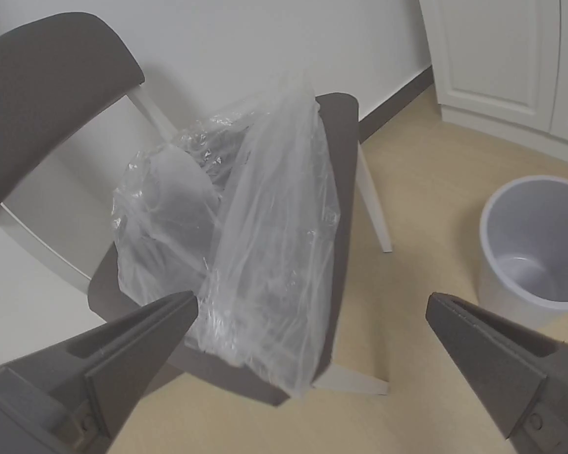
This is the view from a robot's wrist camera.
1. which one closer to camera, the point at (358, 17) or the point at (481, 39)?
The point at (481, 39)
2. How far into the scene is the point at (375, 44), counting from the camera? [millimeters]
710mm
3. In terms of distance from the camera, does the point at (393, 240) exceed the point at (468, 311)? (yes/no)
Yes
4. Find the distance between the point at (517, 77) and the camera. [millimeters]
418mm
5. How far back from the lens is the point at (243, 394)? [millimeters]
160mm
